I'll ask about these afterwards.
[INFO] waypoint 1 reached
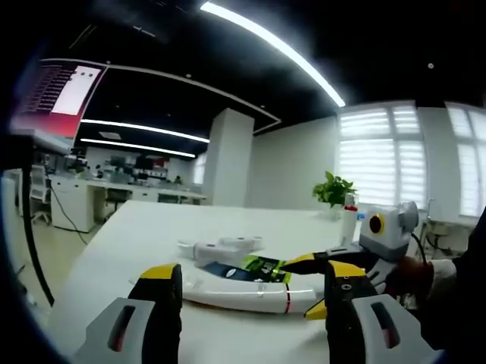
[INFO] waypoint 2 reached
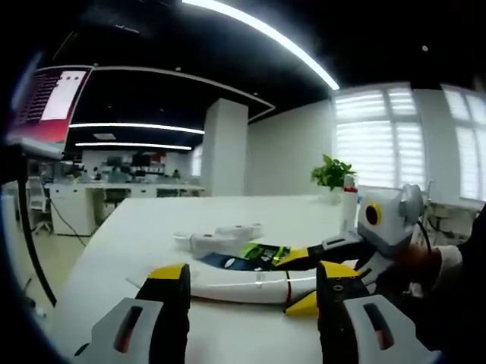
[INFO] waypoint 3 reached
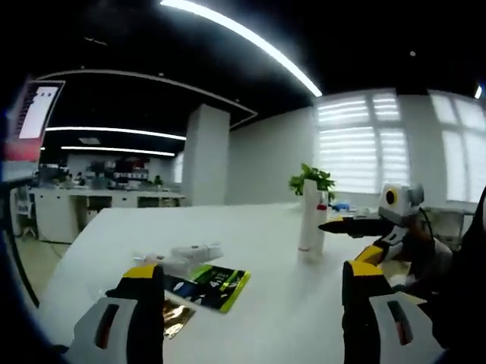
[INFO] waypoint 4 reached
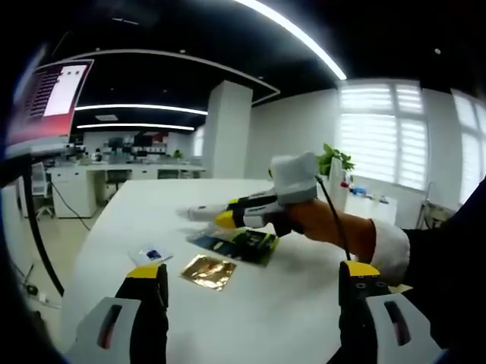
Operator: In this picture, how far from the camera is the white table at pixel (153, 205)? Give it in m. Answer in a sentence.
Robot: Relative to the camera, the white table at pixel (153, 205) sits at a depth of 0.4m.
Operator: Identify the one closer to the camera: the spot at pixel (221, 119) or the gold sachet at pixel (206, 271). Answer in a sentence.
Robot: The spot at pixel (221, 119) and the gold sachet at pixel (206, 271) differ in depth, and the closer of them is the gold sachet at pixel (206, 271).
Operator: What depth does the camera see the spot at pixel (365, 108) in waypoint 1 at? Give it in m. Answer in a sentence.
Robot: The spot at pixel (365, 108) in waypoint 1 has a depth from the camera of 2.0m.
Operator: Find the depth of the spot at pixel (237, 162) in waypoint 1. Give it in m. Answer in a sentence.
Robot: The range from the camera to the spot at pixel (237, 162) in waypoint 1 is 3.1m.
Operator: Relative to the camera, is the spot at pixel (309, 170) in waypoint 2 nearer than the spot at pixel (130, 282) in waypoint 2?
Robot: no
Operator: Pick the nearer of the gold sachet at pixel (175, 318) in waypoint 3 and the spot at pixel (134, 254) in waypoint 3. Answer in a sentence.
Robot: Between the gold sachet at pixel (175, 318) in waypoint 3 and the spot at pixel (134, 254) in waypoint 3, the one that comes first in depth is the gold sachet at pixel (175, 318) in waypoint 3.
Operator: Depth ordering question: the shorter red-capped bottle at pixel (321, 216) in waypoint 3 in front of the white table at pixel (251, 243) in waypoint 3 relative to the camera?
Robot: yes
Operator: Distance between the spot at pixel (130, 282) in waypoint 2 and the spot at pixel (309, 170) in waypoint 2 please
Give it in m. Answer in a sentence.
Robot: A string stretched from the spot at pixel (130, 282) in waypoint 2 to the spot at pixel (309, 170) in waypoint 2 would measure 3.0m.
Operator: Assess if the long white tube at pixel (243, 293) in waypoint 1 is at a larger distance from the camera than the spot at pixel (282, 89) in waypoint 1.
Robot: no
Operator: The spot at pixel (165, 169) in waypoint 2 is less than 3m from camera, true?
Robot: no
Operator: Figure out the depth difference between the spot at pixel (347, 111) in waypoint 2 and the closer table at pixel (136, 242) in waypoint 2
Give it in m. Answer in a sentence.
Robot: Subtracting the depth of the table at pixel (136, 242) in waypoint 2 from that of the spot at pixel (347, 111) in waypoint 2 gives 1.9m.
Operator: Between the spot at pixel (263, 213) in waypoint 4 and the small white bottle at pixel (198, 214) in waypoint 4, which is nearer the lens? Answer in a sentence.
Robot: Of the spot at pixel (263, 213) in waypoint 4 and the small white bottle at pixel (198, 214) in waypoint 4, the one nearer the lens is the spot at pixel (263, 213) in waypoint 4.
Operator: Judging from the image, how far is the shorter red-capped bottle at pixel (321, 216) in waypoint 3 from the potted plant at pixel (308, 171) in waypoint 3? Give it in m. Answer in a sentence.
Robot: The actual distance between the shorter red-capped bottle at pixel (321, 216) in waypoint 3 and the potted plant at pixel (308, 171) in waypoint 3 is close to 0.9m.
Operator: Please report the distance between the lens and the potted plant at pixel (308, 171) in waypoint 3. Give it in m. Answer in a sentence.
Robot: The depth of the potted plant at pixel (308, 171) in waypoint 3 is 1.2m.
